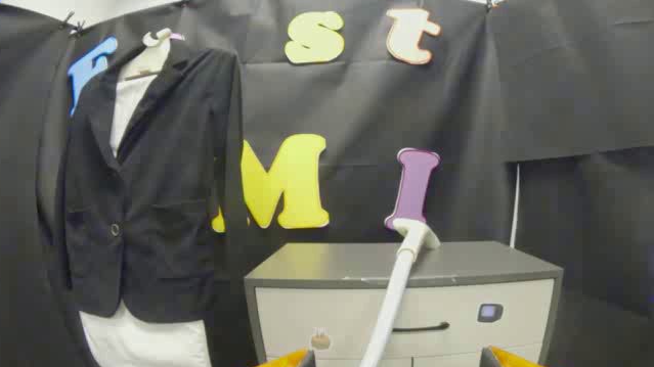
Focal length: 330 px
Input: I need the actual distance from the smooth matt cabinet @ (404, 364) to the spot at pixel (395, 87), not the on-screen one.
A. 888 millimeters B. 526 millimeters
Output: A
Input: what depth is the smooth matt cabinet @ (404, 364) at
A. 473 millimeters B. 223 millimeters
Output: A
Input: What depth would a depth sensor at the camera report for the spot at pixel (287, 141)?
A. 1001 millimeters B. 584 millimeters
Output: A
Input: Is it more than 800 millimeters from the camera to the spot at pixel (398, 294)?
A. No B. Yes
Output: A
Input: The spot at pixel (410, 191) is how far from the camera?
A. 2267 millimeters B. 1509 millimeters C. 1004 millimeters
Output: C
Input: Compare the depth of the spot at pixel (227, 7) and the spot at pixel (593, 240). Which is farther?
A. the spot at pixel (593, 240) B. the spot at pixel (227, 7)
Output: B
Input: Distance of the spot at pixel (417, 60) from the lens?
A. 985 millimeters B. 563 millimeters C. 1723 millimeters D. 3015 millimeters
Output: A
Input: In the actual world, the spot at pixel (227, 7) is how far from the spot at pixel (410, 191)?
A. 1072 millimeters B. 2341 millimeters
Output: A
